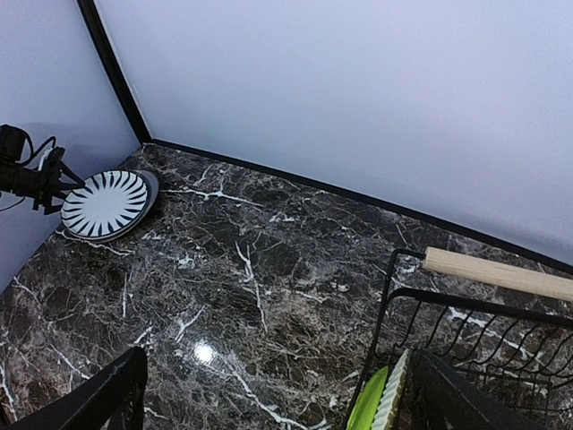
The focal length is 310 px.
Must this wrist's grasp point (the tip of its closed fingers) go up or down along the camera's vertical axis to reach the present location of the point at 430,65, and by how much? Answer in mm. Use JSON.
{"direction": "up", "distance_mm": 245}

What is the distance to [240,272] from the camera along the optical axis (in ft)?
1.551

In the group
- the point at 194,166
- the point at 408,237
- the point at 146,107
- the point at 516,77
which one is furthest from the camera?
the point at 146,107

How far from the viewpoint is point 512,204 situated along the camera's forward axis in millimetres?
390

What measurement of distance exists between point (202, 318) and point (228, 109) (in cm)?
39.7

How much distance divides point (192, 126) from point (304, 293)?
482 millimetres

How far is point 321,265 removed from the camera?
0.460 meters

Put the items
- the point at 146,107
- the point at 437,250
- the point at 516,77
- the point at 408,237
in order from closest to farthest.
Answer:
the point at 437,250 < the point at 516,77 < the point at 408,237 < the point at 146,107

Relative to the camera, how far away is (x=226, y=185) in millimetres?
614

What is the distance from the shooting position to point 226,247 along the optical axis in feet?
1.672

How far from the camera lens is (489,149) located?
1.178 ft

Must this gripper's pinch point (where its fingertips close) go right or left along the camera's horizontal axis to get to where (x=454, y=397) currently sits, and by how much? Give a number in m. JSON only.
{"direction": "right", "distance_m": 0.048}

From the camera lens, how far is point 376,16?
0.318 m

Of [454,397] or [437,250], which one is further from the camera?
[437,250]

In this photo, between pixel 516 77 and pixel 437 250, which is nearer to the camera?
pixel 437 250

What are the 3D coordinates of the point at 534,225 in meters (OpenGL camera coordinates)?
(0.425, -0.016, -0.385)

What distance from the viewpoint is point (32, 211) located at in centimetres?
58.8

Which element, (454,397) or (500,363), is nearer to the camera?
(454,397)

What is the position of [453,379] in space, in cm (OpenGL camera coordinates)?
(5.0, -4.7, -7.0)

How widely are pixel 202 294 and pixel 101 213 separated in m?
0.321

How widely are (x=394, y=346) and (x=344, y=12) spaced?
44.3cm

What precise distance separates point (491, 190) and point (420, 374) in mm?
435

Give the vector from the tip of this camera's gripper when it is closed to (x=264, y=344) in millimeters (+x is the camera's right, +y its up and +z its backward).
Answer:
(-18, -122, -297)

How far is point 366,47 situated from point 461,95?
14.2cm

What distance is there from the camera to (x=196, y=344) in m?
0.401

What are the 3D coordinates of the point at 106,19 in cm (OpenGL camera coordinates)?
(-40.7, 46.7, -54.8)

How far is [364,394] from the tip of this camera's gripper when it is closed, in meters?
0.186
